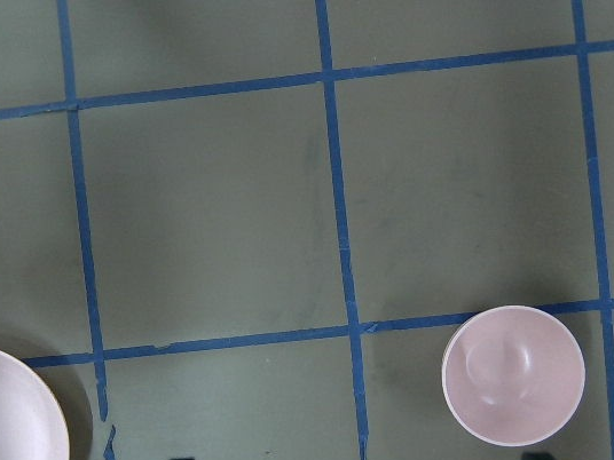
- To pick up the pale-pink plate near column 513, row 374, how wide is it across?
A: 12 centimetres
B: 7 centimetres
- A
